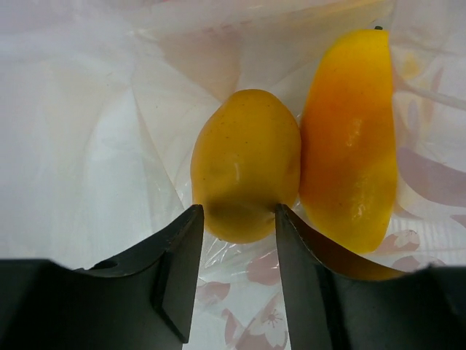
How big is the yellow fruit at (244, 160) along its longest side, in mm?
Approximately 83mm.

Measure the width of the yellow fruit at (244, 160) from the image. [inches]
Approximately 2.3in.

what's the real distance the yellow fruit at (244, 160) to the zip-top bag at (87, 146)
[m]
Approximately 0.166m.

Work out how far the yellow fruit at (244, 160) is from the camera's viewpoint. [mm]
Approximately 135mm.

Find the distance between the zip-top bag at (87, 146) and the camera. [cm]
Approximately 23.8cm.

